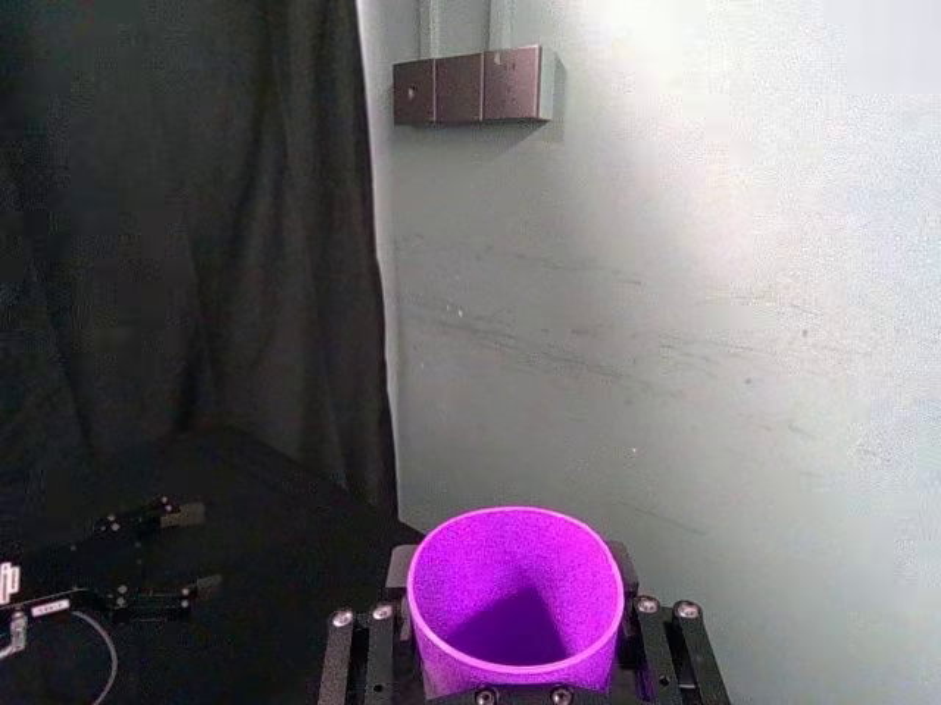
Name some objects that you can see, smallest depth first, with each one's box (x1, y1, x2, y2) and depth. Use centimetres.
- brown wall switch box: [484, 46, 556, 122], 74.2 cm
- brown wall switch box: [435, 53, 484, 123], 79.6 cm
- black curtain: [0, 0, 396, 542], 84.8 cm
- brown wall switch box: [393, 59, 435, 125], 85.1 cm

